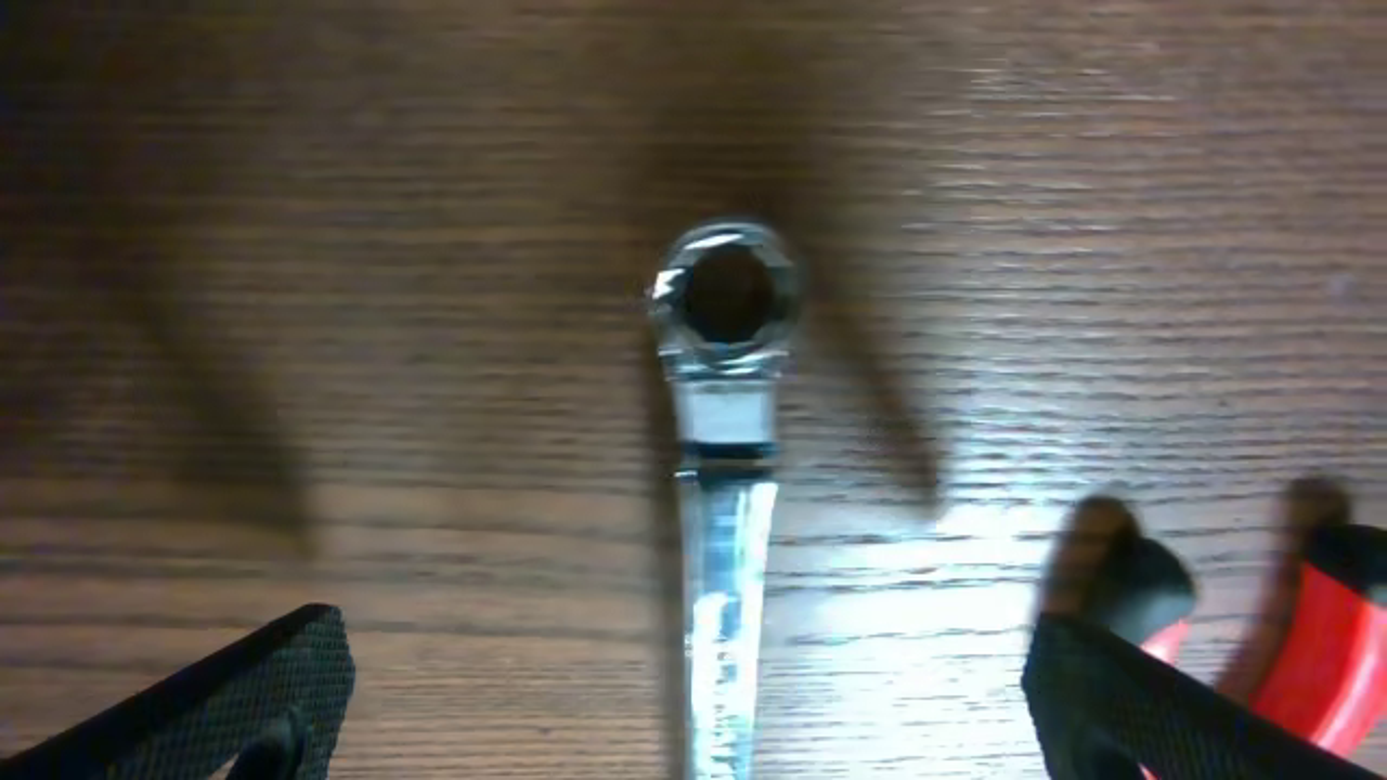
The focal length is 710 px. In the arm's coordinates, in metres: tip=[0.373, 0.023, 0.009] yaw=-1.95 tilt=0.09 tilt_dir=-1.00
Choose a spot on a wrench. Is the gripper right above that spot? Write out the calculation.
Wrench: at (727, 408)
Spot straight below the gripper: (683, 609)
Error right in the image ≈ 0.005 m
Error up in the image ≈ 0.030 m
Image right, in the arm's axes = (cos(yaw), sin(yaw)) = (cos(-1.95), sin(-1.95)) = (-0.370, -0.929)
Image up, in the arm's axes = (-sin(yaw), cos(yaw)) = (0.929, -0.370)
Move = error right * image right + error up * image up = 0.005 * (-0.370, -0.929) + 0.030 * (0.929, -0.370) = (0.026, -0.016) m
Goal = tip + move = (0.373, 0.023) + (0.026, -0.016) = (0.399, 0.007) m
Length of the move = sqrt(0.026^2 + (-0.016)^2) = 0.031 m
Lined up (within 0.02 m)? 0.031 >= 0.02, so no
